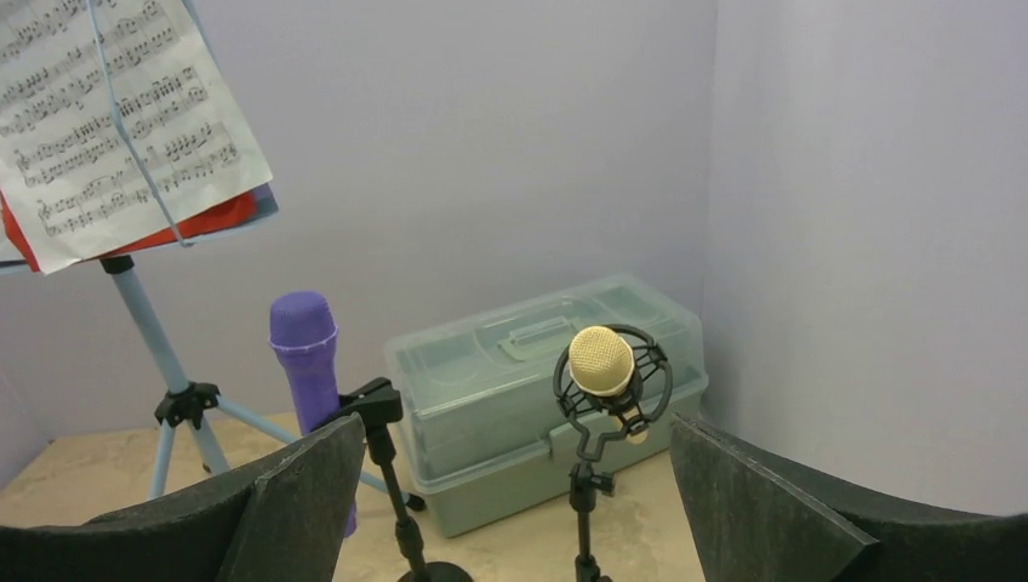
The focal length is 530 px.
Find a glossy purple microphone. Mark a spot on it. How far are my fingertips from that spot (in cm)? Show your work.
Where the fingertips would meet: at (515, 427), depth ~ 14.6 cm
Glossy purple microphone: at (304, 330), depth ~ 37.8 cm
Ahead = object depth - fingertip depth = 37.8 - 14.6 = 23.2 cm
Right of the fingertips ~ -15.5 cm
Down from the fingertips ~ -1.2 cm
Total distance = sqrt(ahead**2 + right**2 + down**2) = sqrt(23.2**2 + (-15.5)**2 + (-1.2)**2) = 27.9 cm
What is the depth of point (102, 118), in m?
0.38
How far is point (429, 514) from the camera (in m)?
0.72
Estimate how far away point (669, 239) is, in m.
0.84
